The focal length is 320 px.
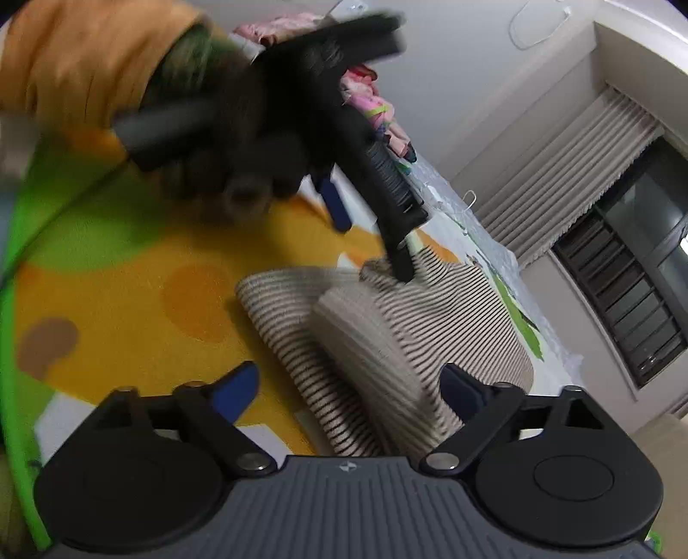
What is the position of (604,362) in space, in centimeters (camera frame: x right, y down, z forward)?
(171.7, 47.2, 158.9)

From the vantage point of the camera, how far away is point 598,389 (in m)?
1.575

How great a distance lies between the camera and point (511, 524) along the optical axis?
3.7 centimetres

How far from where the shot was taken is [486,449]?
61 millimetres

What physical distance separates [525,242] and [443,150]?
0.903 meters

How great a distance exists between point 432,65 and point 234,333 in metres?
1.872

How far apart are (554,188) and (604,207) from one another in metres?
0.457

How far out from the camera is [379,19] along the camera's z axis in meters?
0.133

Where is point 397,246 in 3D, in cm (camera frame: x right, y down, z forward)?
(2.9, -2.7, 18.4)

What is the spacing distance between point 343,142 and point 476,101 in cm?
205.5

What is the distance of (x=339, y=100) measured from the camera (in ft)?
0.470

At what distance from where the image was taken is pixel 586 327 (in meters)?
1.738

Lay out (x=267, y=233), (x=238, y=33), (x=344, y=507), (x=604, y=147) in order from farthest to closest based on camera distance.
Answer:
1. (x=604, y=147)
2. (x=238, y=33)
3. (x=267, y=233)
4. (x=344, y=507)

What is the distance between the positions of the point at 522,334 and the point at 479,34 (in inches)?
68.29

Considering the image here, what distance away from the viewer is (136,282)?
0.126 m

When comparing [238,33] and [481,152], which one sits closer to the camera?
[238,33]

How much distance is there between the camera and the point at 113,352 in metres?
0.100

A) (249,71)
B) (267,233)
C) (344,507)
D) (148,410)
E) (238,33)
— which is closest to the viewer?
(344,507)

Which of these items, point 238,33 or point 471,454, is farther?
point 238,33

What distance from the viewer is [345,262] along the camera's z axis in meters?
0.268

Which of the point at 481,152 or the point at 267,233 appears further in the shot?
the point at 481,152

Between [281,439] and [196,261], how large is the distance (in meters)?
0.103

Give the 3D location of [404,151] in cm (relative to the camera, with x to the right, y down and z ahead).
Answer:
(20.8, -52.0, 108.5)
